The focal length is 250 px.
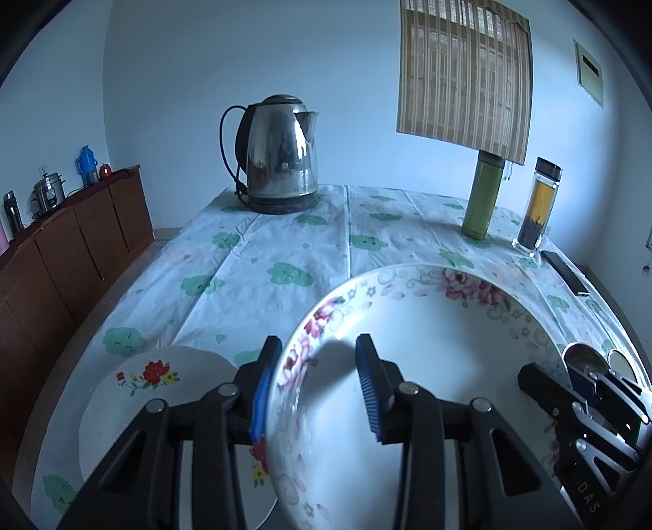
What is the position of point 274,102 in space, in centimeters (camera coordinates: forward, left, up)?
(39.2, 8.7, 34.2)

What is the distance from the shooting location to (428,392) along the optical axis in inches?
2.88

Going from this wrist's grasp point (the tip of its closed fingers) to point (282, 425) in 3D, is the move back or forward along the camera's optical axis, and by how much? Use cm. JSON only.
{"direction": "back", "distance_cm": 4.8}

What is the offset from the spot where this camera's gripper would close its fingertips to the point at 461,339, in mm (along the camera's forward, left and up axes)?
(7, -92, -4)

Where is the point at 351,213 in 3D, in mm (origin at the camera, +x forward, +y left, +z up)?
(500, -68, 136)

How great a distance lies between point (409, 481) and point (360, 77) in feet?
6.006

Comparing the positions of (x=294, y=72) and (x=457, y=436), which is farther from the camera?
(x=294, y=72)

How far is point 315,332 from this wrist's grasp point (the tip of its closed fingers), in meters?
0.016

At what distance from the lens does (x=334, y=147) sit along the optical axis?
155.0 centimetres

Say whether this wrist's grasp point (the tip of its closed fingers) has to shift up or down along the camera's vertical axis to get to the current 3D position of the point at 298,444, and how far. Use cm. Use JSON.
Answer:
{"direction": "down", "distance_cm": 3.4}

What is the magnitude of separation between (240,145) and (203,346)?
0.480 m

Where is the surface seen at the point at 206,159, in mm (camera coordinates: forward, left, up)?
(1630, 868, 923)

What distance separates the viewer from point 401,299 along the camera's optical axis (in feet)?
0.480

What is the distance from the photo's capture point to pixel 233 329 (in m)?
0.247

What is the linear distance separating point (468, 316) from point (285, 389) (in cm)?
12.4

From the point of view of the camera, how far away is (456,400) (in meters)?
0.116

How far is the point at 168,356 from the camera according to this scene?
0.608 ft

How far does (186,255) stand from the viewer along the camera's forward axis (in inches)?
14.25

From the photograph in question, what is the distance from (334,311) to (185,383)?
0.154m

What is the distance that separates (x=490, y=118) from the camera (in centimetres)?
124.7

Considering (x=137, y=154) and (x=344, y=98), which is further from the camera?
(x=137, y=154)

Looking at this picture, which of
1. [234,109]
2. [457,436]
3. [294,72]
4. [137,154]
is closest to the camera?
[457,436]

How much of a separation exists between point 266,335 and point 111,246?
6.678 ft

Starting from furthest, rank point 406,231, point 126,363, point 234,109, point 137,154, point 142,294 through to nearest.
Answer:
point 137,154 → point 234,109 → point 406,231 → point 142,294 → point 126,363

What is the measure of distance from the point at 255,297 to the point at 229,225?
22.4 centimetres

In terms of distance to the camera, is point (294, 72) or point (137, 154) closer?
point (294, 72)

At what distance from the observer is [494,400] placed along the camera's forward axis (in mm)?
109
